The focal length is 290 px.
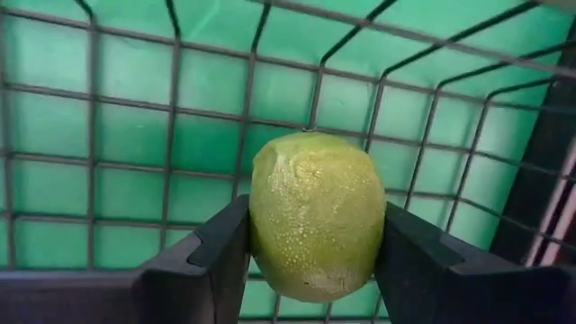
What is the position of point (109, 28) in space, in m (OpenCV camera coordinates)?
(-0.070, -0.053, 0.114)

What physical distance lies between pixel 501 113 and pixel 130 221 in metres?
0.197

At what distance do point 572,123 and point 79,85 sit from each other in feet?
0.775

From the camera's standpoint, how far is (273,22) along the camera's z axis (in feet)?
0.420

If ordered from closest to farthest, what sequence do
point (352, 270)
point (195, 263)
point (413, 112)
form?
point (195, 263) < point (352, 270) < point (413, 112)

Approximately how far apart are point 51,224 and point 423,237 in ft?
0.498

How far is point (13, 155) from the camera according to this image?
4.66 inches

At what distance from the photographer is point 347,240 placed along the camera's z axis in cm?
8.1

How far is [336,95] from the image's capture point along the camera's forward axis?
0.454 ft

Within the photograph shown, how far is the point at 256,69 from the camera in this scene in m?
0.130

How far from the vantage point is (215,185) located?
0.138 metres

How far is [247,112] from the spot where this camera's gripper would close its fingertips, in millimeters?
54

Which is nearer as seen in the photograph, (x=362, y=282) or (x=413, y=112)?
(x=362, y=282)

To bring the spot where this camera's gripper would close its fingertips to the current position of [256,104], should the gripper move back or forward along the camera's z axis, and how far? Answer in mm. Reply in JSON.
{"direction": "forward", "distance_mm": 24}

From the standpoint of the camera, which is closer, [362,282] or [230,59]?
[362,282]

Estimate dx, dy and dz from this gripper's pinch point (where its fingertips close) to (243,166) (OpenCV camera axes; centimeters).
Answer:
(-3.1, -1.6, 2.8)

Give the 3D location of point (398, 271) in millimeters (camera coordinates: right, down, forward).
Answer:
(30, 30, 80)

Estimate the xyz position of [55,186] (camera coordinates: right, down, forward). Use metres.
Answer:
(-0.101, 0.011, 0.127)

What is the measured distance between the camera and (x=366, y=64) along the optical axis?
0.138 m

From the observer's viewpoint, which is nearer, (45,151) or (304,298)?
(304,298)

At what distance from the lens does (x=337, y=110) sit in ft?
0.462

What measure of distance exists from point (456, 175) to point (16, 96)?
8.25 inches

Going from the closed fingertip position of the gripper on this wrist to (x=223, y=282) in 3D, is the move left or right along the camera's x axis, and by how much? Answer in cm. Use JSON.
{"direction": "left", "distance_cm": 2.5}

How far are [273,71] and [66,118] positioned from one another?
3.50 inches

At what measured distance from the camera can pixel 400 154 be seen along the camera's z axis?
0.502 feet

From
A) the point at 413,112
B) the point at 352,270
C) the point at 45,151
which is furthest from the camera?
the point at 413,112

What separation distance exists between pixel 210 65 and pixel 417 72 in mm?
98
